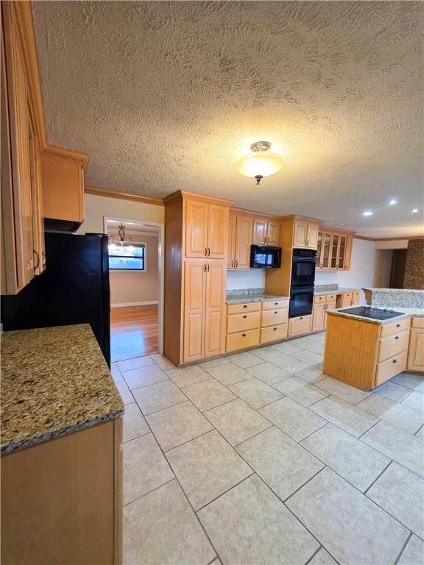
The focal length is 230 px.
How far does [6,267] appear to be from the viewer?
747mm

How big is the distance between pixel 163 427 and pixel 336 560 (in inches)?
55.3

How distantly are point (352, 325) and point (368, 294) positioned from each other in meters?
0.93

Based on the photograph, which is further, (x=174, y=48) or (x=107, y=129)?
(x=107, y=129)

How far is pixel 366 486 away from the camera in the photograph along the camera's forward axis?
60.5 inches

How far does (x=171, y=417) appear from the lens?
2180mm

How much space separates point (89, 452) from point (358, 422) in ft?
7.83

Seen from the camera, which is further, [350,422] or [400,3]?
[350,422]

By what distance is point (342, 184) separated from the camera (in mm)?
2512

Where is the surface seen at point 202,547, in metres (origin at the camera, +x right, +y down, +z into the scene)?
(-0.05, 1.39, 1.19)

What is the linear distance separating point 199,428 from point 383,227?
5742 millimetres

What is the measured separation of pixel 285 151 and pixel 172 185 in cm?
136

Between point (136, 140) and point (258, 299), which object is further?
point (258, 299)

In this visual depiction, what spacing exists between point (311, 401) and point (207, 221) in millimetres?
2523

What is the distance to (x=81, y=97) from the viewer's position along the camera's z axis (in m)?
1.25

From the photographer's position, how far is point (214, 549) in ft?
3.89

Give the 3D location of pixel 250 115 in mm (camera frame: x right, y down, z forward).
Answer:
(229, -992, 1348)

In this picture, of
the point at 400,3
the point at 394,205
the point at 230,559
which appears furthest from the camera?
the point at 394,205

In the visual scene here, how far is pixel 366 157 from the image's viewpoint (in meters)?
1.87

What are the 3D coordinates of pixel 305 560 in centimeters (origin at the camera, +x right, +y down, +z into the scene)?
(48, 141, 115)

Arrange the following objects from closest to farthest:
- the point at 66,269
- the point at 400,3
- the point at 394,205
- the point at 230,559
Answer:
the point at 400,3, the point at 230,559, the point at 66,269, the point at 394,205

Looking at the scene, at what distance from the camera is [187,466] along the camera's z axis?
5.46 feet

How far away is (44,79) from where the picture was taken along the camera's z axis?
3.65 feet
